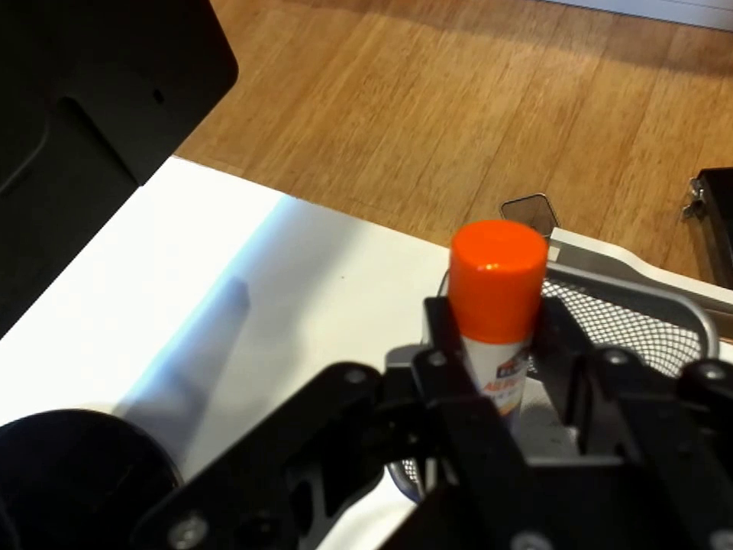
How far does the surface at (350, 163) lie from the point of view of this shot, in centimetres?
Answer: Looks like 135.3 cm.
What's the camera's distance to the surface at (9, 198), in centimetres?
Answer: I'd estimate 21.1 cm.
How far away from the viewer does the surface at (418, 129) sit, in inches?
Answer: Depth: 53.8 in.
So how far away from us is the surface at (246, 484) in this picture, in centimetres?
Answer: Roughly 9.1 cm from the viewpoint.
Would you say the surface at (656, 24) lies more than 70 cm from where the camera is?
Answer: Yes
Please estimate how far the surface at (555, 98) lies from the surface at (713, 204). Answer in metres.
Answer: About 0.482 m.
